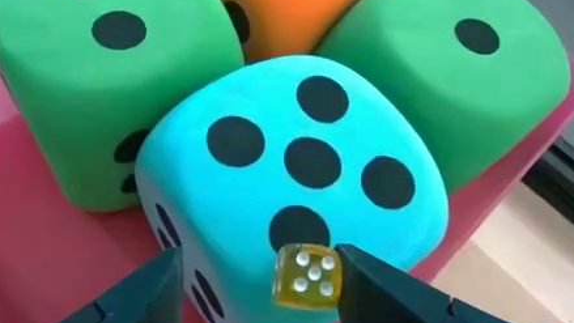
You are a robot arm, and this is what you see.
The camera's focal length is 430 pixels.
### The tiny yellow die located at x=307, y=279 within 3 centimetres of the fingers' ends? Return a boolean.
true

